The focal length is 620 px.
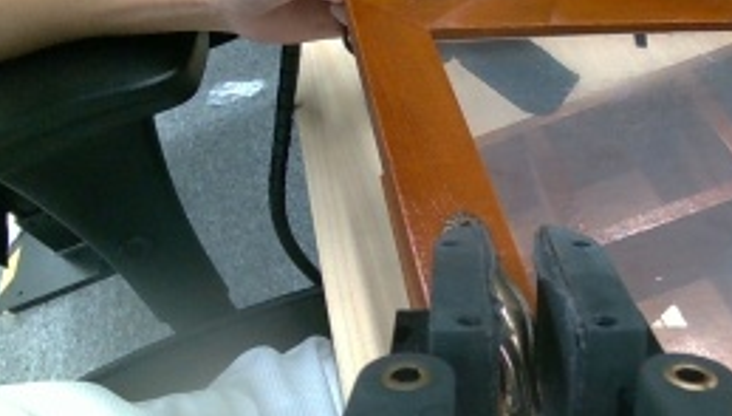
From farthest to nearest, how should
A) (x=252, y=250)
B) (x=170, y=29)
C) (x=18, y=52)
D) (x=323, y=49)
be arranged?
(x=252, y=250) > (x=323, y=49) > (x=18, y=52) > (x=170, y=29)

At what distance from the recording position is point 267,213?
1332 mm

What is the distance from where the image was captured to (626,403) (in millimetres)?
72

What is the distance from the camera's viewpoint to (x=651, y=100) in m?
0.192

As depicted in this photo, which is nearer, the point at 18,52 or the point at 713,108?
the point at 713,108

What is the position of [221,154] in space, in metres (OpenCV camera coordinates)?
(-0.327, -0.123, 1.504)

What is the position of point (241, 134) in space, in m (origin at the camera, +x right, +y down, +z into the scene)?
(-0.287, -0.173, 1.529)

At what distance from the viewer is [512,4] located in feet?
0.690

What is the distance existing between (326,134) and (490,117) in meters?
0.195

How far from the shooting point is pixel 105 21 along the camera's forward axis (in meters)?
0.345

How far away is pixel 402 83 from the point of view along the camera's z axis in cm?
18.6

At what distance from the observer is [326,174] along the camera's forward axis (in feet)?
1.149

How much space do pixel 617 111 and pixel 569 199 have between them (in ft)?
0.139

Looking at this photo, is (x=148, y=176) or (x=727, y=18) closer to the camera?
(x=727, y=18)

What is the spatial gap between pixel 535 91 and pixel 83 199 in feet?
1.102

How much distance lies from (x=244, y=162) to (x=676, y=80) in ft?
4.311

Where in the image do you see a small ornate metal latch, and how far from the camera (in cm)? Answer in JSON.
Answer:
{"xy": [524, 397], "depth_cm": 8.9}

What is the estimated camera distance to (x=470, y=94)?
0.191 m
